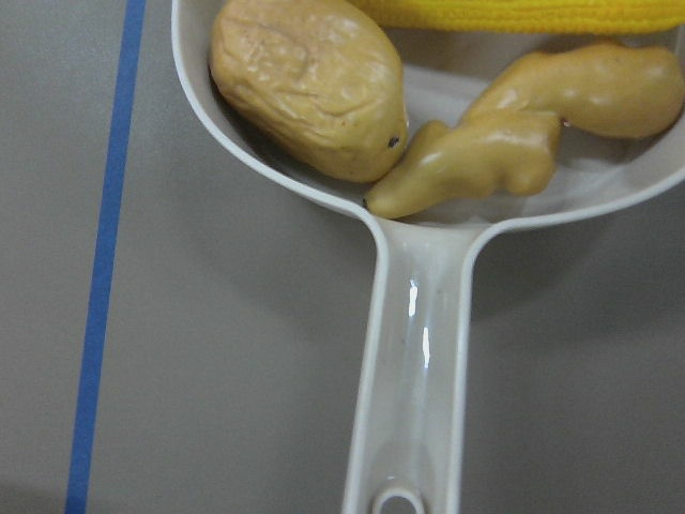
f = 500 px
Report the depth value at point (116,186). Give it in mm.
The estimated depth of point (116,186) from the camera is 241 mm.
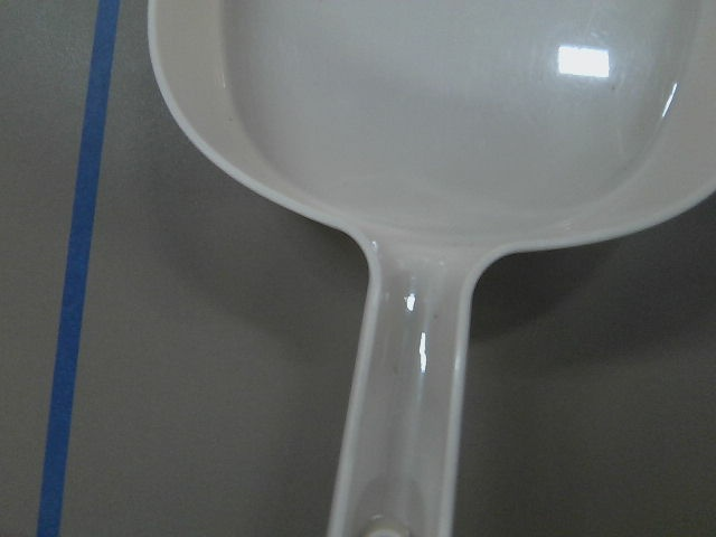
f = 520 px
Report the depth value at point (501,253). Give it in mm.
The estimated depth of point (501,253) from the camera is 153 mm.
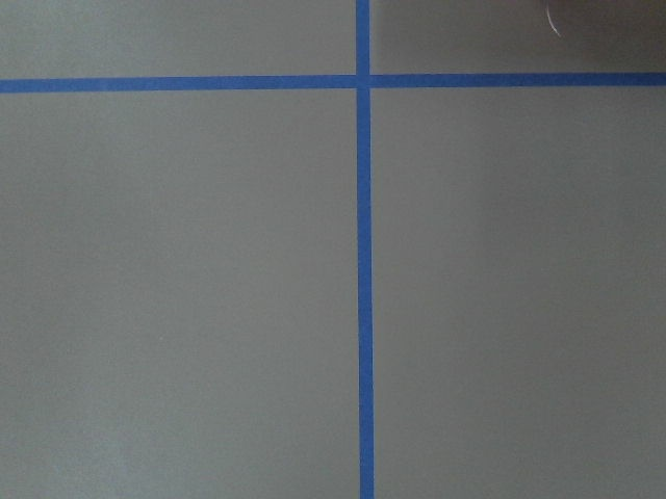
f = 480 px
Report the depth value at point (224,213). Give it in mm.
The estimated depth of point (224,213) from the camera is 344 mm.
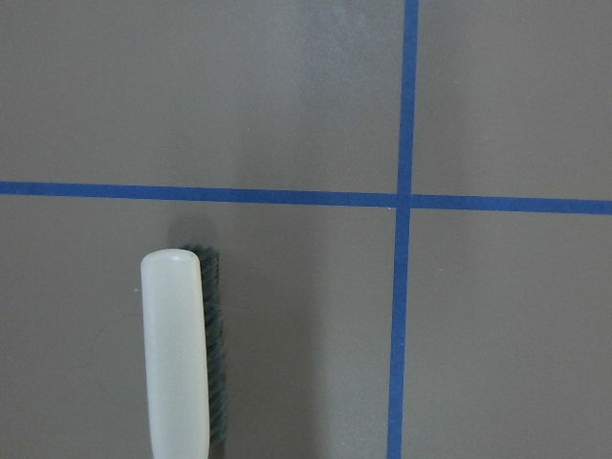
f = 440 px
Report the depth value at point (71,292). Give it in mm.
The estimated depth of point (71,292) from the camera is 337 mm.
